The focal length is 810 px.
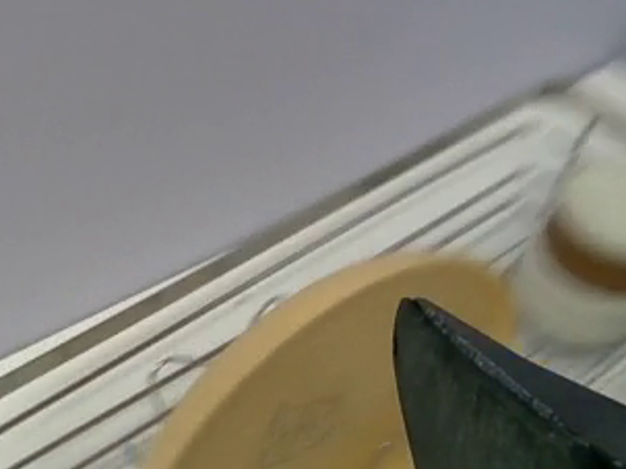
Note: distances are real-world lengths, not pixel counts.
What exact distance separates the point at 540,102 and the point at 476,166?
0.335 feet

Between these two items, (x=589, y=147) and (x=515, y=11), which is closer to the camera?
(x=515, y=11)

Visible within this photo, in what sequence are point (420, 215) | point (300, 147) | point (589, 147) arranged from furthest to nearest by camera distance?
1. point (589, 147)
2. point (420, 215)
3. point (300, 147)

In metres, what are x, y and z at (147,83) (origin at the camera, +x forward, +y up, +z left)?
(0.402, 0.077, 0.084)

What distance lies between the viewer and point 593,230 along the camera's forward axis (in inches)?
16.73

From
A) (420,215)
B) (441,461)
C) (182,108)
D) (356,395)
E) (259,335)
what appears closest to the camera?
(441,461)

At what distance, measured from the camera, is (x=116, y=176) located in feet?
1.420

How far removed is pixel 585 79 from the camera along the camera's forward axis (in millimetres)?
689

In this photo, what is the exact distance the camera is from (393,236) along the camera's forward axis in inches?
21.80

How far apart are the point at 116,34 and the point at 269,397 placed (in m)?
0.191

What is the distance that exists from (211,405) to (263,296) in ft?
0.833

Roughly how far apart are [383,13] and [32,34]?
22.1 cm

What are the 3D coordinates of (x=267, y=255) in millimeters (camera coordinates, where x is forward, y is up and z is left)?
(535, -13, 31)

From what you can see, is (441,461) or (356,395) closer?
(441,461)

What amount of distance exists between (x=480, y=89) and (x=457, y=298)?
0.330 metres

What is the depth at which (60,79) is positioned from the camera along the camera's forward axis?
1.203ft

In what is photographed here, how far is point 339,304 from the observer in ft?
0.875

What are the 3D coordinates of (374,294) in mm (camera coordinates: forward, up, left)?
(276, -20, -20)

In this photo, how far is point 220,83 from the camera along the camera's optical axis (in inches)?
17.12

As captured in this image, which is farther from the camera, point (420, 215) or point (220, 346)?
point (420, 215)

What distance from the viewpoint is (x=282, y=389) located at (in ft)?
0.923

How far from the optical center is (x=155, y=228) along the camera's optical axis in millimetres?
483

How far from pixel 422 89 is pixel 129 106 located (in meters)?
0.233
